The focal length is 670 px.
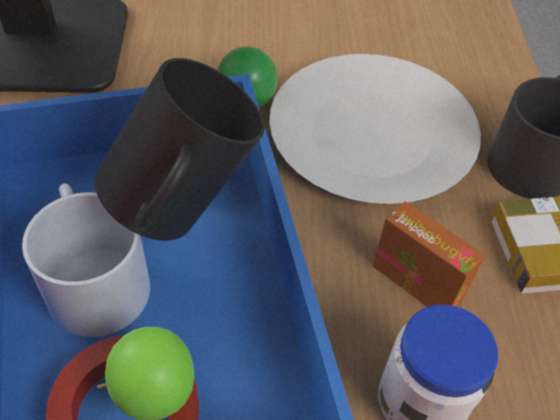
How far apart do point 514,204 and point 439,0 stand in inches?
14.36

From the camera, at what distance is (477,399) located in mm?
464

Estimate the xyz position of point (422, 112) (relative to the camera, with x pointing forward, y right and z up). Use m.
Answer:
(0.745, 0.156, 0.107)

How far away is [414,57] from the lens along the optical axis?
81.1 cm

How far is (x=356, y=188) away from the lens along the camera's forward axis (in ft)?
2.171

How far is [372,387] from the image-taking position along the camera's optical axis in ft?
1.805

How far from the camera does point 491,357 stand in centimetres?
46.2

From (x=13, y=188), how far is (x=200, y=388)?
284 mm

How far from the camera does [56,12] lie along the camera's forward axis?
82.2 cm

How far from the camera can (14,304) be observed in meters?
0.579

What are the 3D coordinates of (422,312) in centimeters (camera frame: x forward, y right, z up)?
(48.1, 10.1, -7.3)

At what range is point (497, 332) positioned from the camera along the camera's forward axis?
23.10 inches

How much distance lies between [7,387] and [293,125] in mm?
375

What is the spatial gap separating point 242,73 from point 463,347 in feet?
1.204

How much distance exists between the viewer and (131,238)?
1.903 feet

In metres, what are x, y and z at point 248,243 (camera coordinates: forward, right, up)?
(0.629, -0.029, -0.032)
